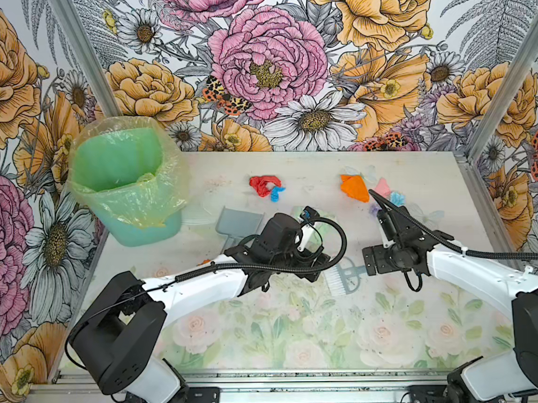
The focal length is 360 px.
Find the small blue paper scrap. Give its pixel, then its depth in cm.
(274, 195), 110.9 cm
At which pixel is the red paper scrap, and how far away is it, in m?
(259, 182), 1.096 m
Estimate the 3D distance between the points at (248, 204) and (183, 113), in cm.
36.1
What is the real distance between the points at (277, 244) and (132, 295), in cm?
26.9
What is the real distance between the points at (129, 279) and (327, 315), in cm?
54.6
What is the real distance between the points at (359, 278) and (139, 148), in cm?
68.3
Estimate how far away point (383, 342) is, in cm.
84.4
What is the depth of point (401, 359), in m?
0.824
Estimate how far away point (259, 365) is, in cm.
81.2
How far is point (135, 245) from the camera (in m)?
1.000
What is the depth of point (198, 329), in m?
0.857
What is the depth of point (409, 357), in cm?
82.8
